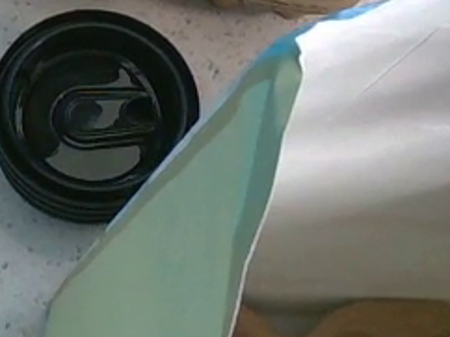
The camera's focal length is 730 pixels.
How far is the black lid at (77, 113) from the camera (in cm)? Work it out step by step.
Real span ≈ 9.2 cm
Opposite edges: (14, 186), (151, 30)
Span in pixels = √((151 - 14)² + (186 - 30)²) = 208 px
Depth = focal length × real span / span in pixels = 730 × 9.2 / 208 = 32.3 cm
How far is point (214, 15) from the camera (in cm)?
41.5
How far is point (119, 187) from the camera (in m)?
0.310
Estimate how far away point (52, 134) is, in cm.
31.7
